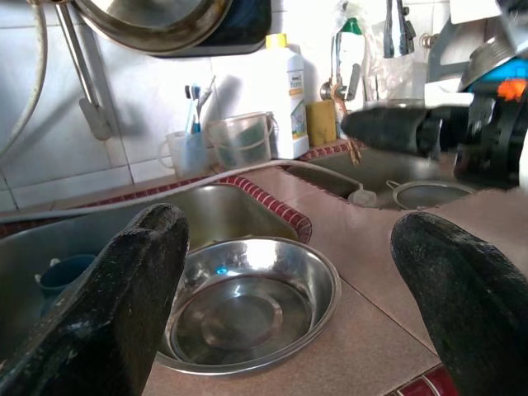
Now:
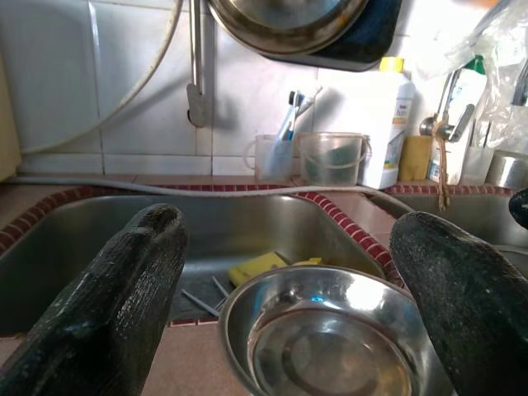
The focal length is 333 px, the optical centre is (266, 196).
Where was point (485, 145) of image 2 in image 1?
[378, 97]
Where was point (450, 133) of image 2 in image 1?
[344, 93]
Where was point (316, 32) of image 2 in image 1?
[195, 24]
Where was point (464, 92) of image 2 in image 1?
[349, 54]
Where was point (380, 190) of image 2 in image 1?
[295, 159]
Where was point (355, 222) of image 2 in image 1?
[272, 194]
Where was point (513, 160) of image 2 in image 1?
[406, 105]
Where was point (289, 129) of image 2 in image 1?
[194, 122]
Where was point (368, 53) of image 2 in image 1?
[252, 34]
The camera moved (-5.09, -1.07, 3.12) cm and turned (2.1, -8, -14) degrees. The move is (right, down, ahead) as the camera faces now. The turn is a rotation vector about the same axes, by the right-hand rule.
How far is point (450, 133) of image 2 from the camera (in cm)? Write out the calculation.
Match in image 1: (344, 93)
Lens distortion: small
With the camera's turn undone = (344, 93) rotated by (-2.1, 8, 14) degrees = (416, 130)
Parallax in x = 416 - 450 = -34 px
Pixels from centre = 416 - 266 = 150 px
Depth = (focal length * move right - pixels from centre * move ahead) / parallax = (333 * (-5.09) - 150 * 3.12) / (-34) = (-1694.97 - 468) / (-34) = -2162.97 / (-34) = 63.6 cm
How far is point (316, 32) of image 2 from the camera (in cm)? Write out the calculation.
Match in image 1: (195, 24)
Lens distortion: small
With the camera's turn undone = (195, 24) rotated by (-2.1, 8, 14) degrees = (284, 35)
Parallax in x = 284 - 316 = -32 px
Pixels from centre = 284 - 266 = 18 px
Depth = (focal length * move right - pixels from centre * move ahead) / parallax = (333 * (-5.09) - 18 * 3.12) / (-32) = (-1694.97 - 56.16) / (-32) = -1751.13 / (-32) = 54.7 cm
